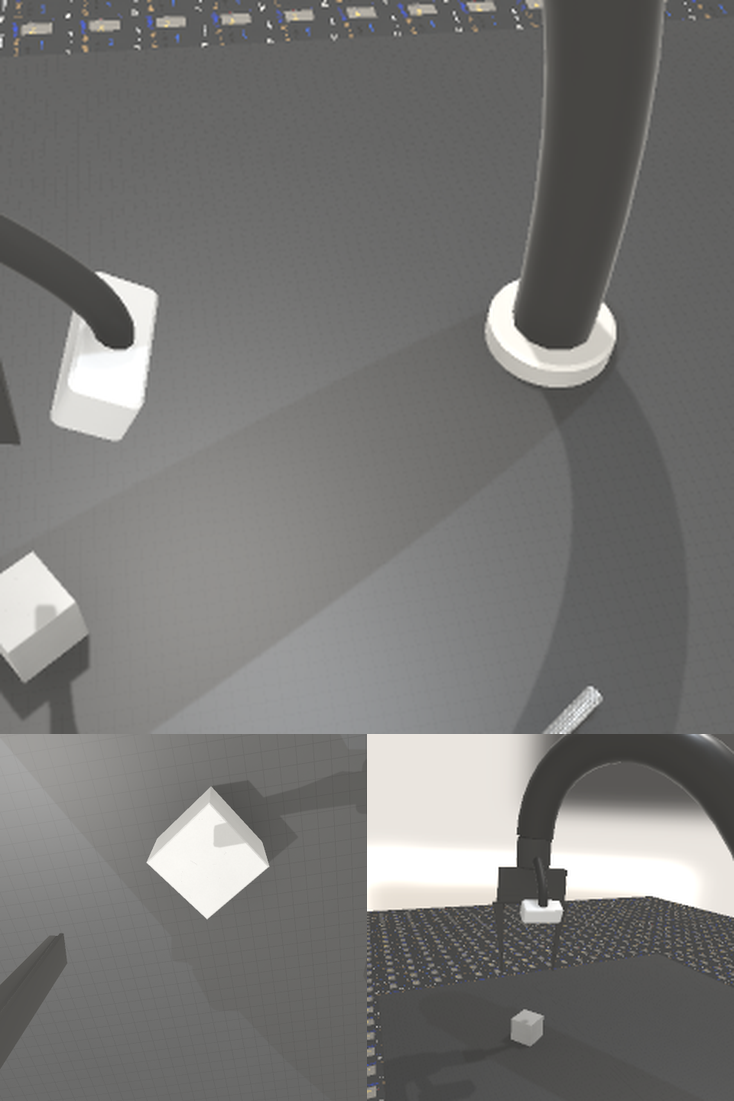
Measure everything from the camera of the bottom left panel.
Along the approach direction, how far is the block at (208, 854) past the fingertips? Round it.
9 cm or so.

